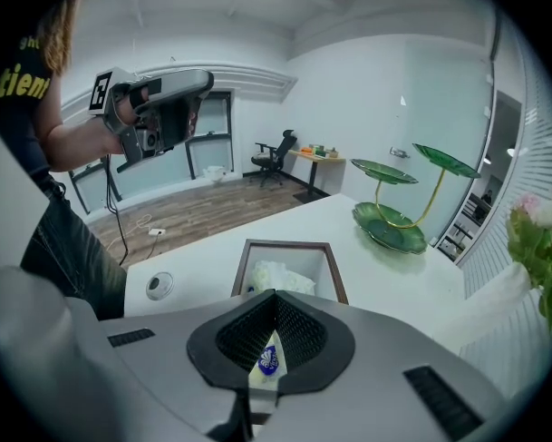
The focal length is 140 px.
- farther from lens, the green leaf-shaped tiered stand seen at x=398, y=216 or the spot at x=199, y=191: spot at x=199, y=191
